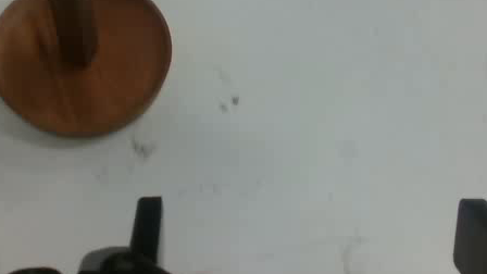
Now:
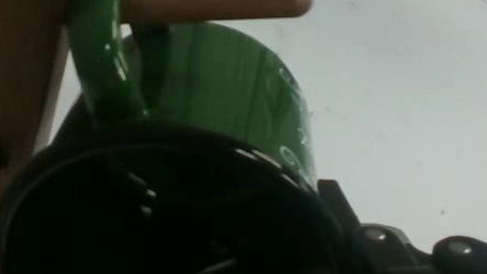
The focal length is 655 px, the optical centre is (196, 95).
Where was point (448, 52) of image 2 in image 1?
out of view
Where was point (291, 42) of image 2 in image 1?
out of view
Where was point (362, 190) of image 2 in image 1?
out of view
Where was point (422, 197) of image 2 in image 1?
out of view
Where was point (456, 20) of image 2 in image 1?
out of view
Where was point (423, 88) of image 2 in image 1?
out of view
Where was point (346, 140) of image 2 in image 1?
out of view
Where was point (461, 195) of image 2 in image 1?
out of view
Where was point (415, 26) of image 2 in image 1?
out of view
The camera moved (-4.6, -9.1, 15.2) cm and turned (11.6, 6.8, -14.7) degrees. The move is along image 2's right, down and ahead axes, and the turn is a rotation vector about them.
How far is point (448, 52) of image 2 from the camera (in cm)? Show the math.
Same point in image 1: out of view, so can't triangulate
Estimated depth ≈ 67.8 cm
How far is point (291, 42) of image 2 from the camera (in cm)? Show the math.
Same point in image 1: out of view, so can't triangulate
Estimated depth ≈ 62.2 cm
